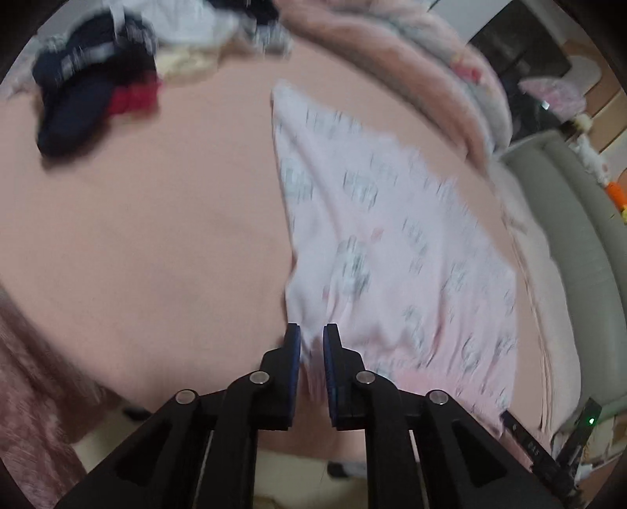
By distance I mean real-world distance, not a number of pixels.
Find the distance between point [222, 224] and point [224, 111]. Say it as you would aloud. Seven inches
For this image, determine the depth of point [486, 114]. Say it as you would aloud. Twenty inches
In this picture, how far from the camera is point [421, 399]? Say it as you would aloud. Three inches
